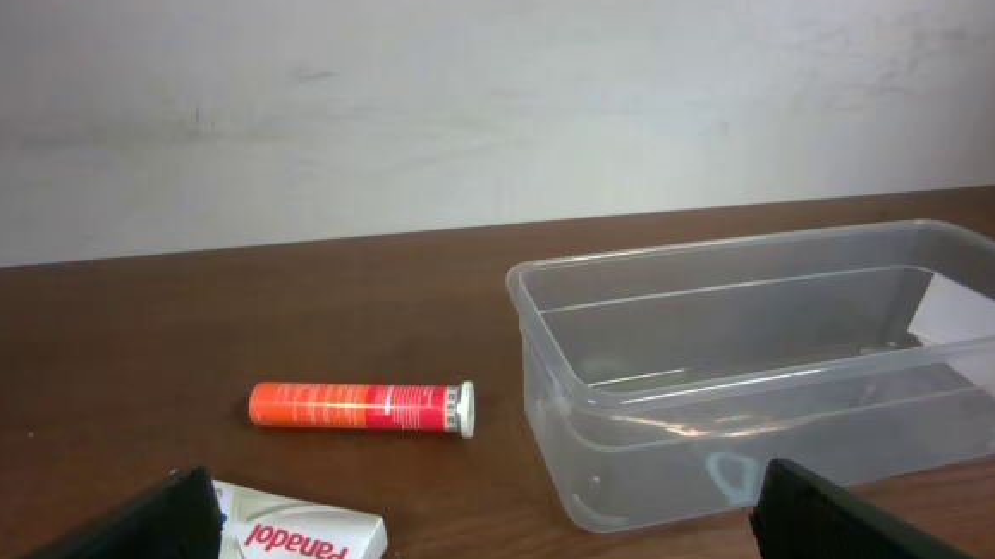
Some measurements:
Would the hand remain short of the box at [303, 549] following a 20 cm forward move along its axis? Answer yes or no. no
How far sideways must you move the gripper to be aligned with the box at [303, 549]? 85 mm left
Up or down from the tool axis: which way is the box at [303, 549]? down
